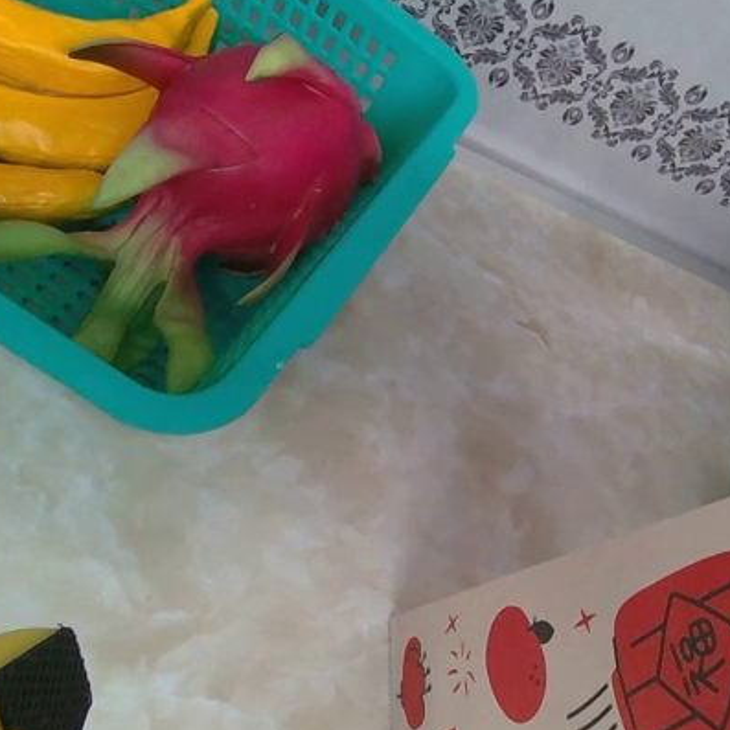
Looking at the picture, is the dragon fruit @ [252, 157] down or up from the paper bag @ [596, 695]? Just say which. Up
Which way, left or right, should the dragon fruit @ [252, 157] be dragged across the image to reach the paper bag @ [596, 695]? Right
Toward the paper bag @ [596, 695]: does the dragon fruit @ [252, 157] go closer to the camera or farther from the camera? Closer
